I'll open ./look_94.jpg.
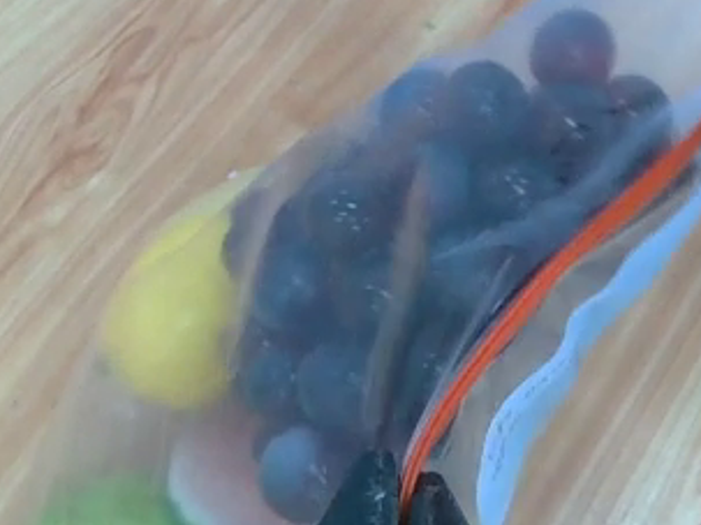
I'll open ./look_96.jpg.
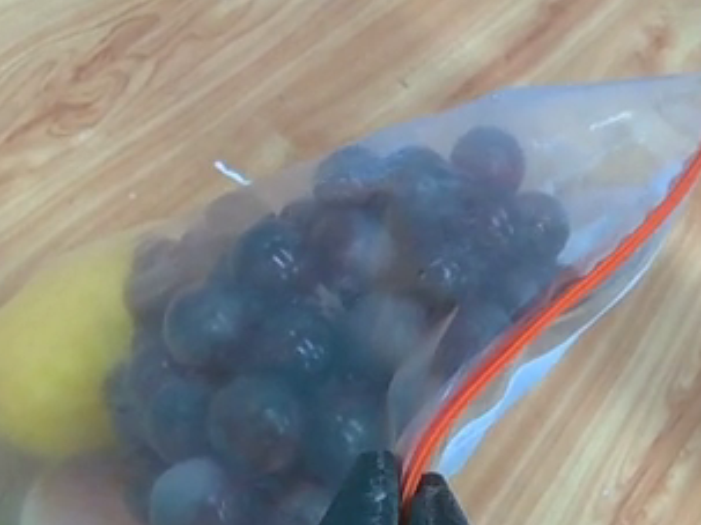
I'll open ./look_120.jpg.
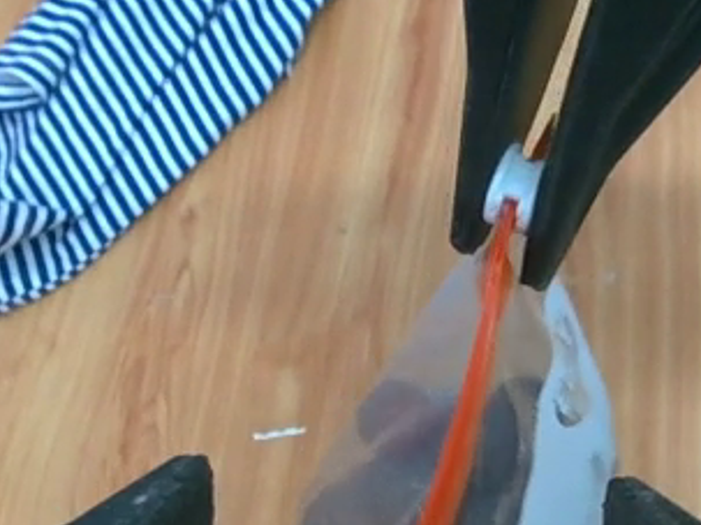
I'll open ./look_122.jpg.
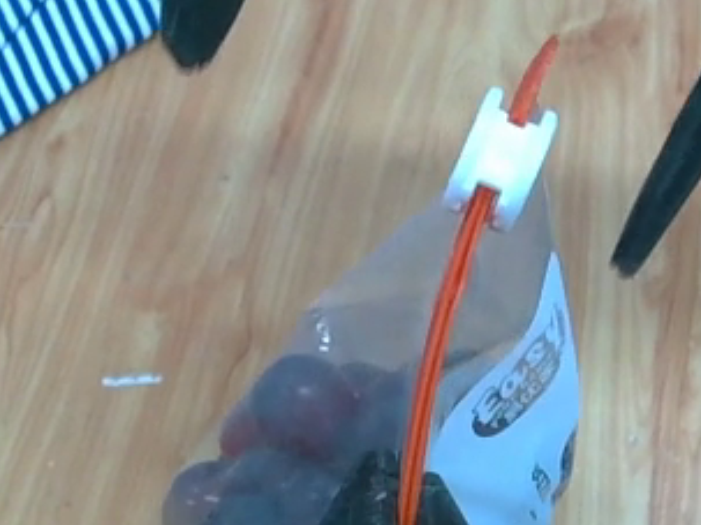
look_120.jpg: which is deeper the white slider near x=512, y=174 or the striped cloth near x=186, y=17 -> The striped cloth.
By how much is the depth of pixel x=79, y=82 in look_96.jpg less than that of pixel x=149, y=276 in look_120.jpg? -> 82 millimetres.
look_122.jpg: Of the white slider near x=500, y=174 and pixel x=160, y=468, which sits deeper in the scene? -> Pixel x=160, y=468.
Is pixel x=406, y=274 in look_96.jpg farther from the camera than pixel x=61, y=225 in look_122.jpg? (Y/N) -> N.
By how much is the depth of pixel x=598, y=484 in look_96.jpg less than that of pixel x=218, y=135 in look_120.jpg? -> 108 millimetres.
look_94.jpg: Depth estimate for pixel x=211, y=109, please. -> Approximately 400 millimetres.
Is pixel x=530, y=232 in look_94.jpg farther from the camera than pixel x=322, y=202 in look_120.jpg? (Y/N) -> N.
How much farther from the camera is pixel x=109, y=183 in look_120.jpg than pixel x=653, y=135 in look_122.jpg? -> 72 millimetres.
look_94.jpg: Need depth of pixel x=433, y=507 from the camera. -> Approximately 116 millimetres.
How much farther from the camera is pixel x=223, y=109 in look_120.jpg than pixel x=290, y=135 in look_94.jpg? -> 108 millimetres.
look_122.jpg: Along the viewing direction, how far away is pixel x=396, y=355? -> Approximately 156 millimetres.
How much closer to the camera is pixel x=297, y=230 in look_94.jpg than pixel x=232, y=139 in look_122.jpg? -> 259 millimetres.
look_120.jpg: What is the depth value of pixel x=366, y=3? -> Approximately 525 millimetres.
